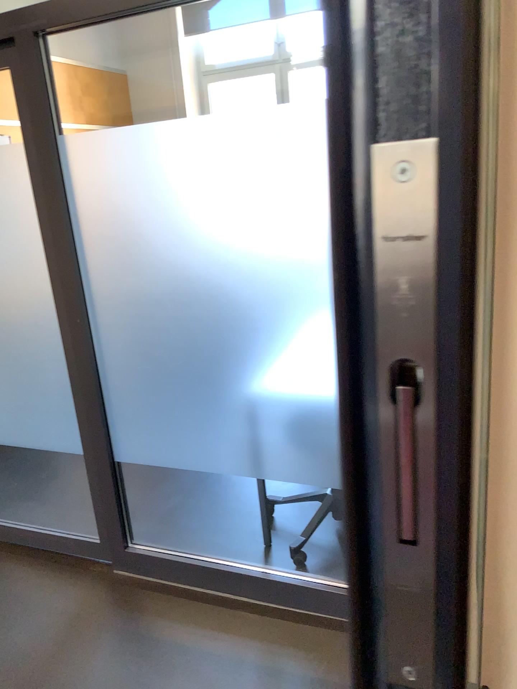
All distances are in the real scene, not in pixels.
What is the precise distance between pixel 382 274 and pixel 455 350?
0.17 ft

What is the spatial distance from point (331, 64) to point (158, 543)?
2588 millimetres

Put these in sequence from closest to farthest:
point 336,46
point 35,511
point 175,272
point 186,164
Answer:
point 336,46, point 186,164, point 175,272, point 35,511

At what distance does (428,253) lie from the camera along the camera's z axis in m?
0.28

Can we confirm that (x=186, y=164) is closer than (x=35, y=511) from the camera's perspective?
Yes

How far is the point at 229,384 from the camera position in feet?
6.55

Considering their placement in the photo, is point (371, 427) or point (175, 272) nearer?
point (371, 427)

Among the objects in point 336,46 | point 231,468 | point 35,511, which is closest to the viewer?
point 336,46

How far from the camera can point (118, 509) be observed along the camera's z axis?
7.92ft

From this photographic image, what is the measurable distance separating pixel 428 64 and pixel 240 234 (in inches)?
62.0

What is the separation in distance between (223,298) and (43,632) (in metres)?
1.41

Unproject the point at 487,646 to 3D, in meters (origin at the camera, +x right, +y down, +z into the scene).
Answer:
(0.51, 0.69, 1.28)

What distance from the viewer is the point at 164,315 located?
2.01 meters

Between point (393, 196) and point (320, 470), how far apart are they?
1771mm

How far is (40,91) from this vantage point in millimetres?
1912

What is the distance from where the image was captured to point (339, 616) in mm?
2045

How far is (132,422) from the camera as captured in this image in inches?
87.1

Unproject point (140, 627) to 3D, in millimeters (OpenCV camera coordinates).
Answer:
(-430, 1064, 2104)

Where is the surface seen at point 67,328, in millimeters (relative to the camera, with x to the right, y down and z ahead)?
(-718, -32, 2170)

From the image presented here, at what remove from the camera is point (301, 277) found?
1.77m

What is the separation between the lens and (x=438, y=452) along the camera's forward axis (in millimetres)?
307

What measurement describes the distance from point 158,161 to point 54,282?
627mm

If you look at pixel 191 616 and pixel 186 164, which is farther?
pixel 191 616
